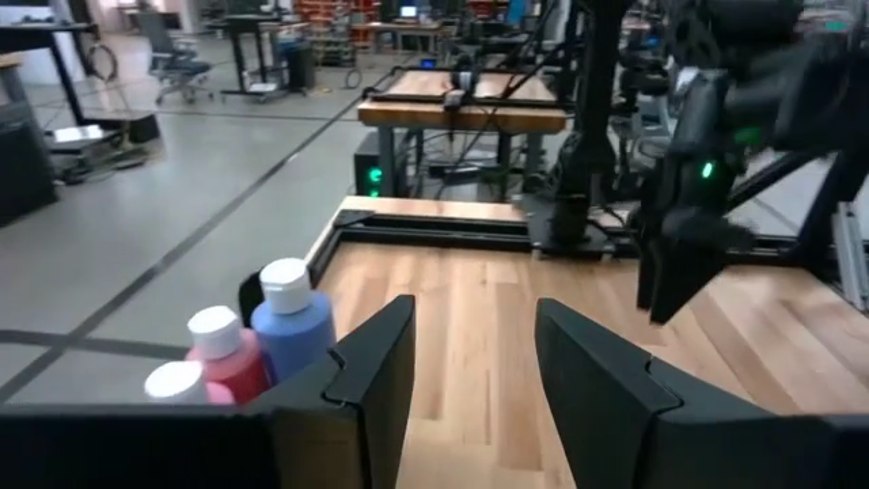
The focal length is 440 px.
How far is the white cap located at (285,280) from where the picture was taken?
Somewhere near 26.0 centimeters.
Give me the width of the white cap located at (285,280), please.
About 2.7 centimeters across.
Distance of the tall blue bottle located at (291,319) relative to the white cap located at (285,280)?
It comes to 2.5 centimeters.
